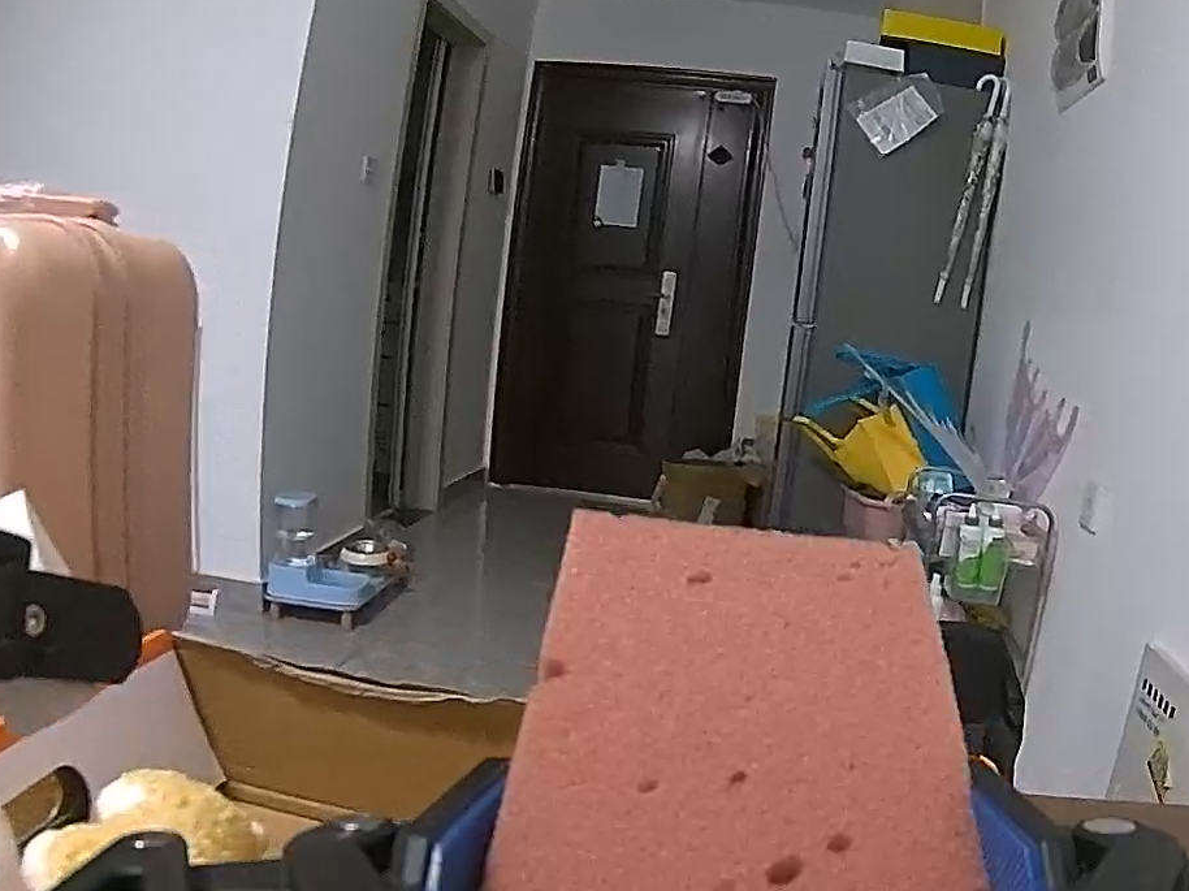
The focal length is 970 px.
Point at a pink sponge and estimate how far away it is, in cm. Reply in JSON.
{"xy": [736, 840], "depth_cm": 11.8}
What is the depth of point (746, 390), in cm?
462.1
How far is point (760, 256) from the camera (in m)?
4.455
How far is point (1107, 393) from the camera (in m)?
1.650
